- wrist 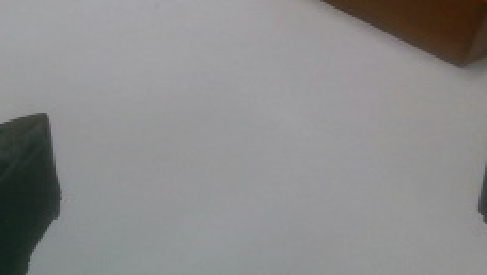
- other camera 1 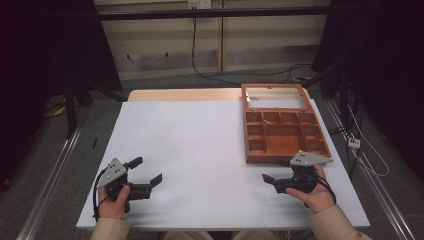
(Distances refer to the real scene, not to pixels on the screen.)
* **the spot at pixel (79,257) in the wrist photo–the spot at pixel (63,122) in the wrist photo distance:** 3 in
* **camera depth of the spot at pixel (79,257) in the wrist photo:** 7 in
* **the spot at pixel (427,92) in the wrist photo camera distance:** 12 in
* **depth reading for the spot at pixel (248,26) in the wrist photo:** 14 in
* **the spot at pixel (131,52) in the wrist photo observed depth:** 12 in
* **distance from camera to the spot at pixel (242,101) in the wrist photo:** 11 in
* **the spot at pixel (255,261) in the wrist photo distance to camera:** 7 in
